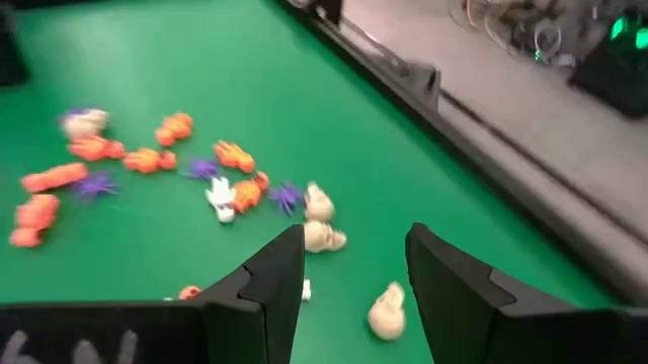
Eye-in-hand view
far object point (x=424, y=287) vs point (x=194, y=161) - Point (x=194, y=161).
distance from camera to point (x=210, y=192) - 9.4 inches.
point (x=12, y=197) camera depth - 9.0 inches.
